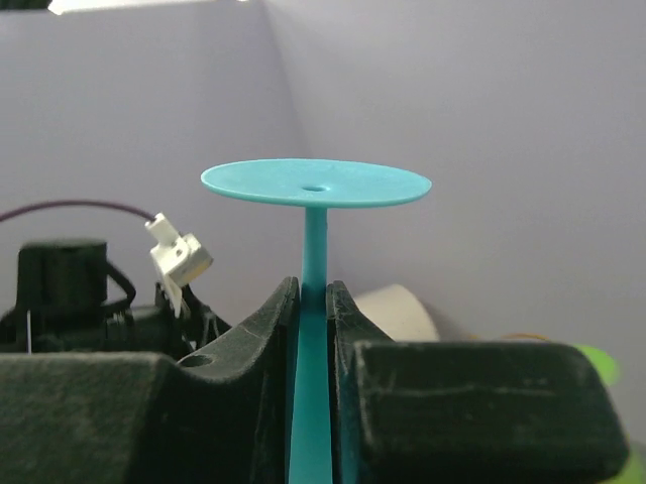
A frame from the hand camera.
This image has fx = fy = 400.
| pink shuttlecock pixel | Pink shuttlecock not visible |
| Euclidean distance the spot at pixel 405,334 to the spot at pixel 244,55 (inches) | 25.4 |
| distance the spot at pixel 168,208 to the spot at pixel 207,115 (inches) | 7.8 |
